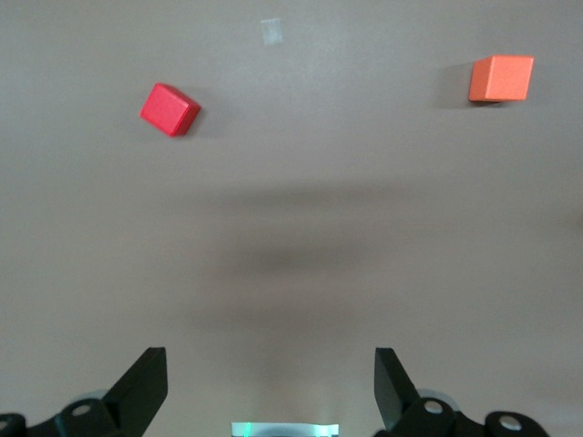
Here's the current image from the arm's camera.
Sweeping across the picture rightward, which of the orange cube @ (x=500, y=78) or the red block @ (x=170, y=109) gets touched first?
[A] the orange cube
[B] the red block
[B] the red block

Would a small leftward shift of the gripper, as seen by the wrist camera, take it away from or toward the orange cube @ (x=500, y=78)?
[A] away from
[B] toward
[A] away from

